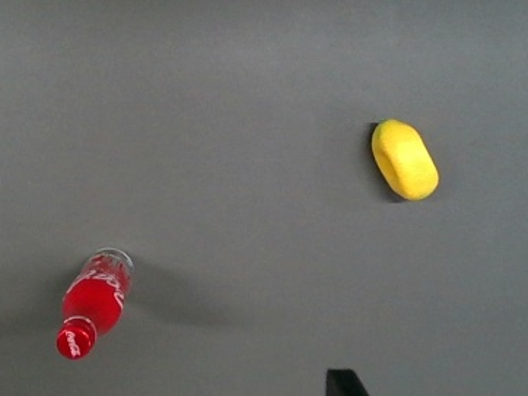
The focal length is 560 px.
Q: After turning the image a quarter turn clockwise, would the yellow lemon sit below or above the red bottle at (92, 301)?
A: below
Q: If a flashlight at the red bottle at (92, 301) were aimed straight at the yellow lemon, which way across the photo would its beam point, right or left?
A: right
